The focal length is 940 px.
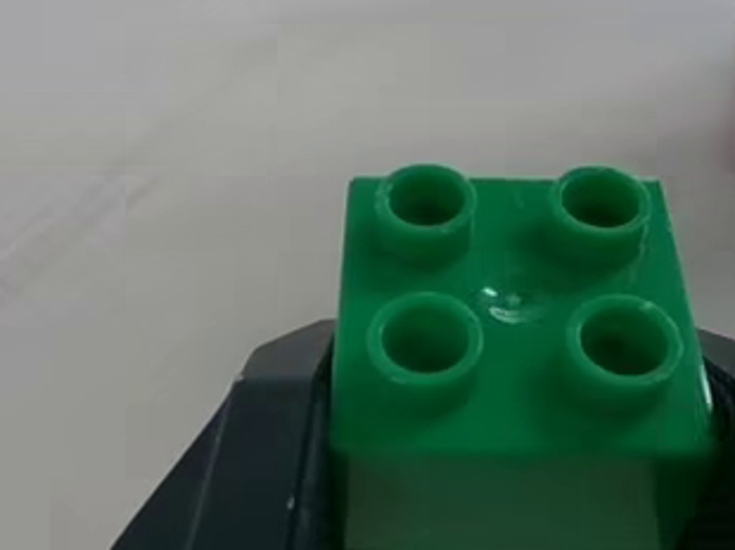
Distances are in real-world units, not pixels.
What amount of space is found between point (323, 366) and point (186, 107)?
331mm

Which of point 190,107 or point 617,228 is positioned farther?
point 190,107

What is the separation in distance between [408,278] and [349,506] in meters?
0.021

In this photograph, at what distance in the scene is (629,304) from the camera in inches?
3.02

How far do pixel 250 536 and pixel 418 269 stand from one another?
0.102ft

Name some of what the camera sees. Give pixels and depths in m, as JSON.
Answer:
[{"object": "green cube", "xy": [515, 387], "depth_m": 0.077}]

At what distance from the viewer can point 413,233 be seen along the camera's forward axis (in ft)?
0.274

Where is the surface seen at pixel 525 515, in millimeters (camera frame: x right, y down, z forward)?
(14, 21, 80)

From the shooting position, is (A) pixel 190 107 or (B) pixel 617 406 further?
(A) pixel 190 107

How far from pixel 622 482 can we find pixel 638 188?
0.028m

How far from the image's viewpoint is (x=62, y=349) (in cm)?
30.2

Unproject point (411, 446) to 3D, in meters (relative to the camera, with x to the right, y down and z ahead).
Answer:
(0.004, 0.014, 0.074)

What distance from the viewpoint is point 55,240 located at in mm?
347

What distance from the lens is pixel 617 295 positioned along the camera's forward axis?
0.270ft

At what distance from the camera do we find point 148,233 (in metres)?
0.338

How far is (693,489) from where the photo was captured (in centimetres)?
7.6

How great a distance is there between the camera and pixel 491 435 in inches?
2.92

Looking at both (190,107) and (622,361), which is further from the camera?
(190,107)
